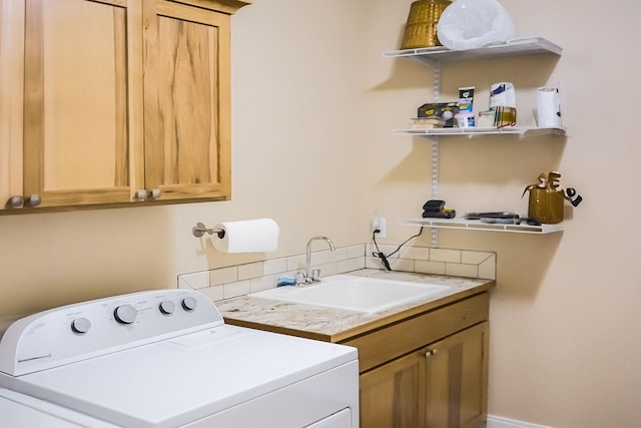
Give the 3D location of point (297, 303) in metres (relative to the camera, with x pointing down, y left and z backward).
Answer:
(0.35, 0.09, -2.83)

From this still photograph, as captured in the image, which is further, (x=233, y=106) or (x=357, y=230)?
(x=357, y=230)

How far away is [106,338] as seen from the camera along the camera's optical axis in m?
2.11

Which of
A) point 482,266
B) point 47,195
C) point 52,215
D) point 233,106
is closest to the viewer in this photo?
point 47,195

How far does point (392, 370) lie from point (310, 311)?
373mm

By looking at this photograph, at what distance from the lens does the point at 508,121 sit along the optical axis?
312 cm

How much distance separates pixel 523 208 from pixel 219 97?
64.9 inches

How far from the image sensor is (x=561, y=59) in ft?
10.4

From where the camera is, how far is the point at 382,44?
3684 mm

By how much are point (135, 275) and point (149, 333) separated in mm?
355

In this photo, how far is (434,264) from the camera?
3.58 m

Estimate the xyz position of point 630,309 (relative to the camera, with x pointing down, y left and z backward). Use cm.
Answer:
(41, -134, -308)

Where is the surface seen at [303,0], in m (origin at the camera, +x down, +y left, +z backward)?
(-0.99, 0.08, -3.29)

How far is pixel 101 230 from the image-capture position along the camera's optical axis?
2.40 meters

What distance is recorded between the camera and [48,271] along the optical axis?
2.23 m

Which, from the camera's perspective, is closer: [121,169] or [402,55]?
[121,169]

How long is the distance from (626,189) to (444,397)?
3.89 feet

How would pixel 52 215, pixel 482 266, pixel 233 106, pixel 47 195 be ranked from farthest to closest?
pixel 482 266
pixel 233 106
pixel 52 215
pixel 47 195

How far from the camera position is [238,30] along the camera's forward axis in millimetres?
2924

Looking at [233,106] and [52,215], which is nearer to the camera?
[52,215]

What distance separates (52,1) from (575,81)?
7.38 feet

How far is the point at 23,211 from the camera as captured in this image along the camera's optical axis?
1.82 meters

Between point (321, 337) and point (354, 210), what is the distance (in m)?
1.45
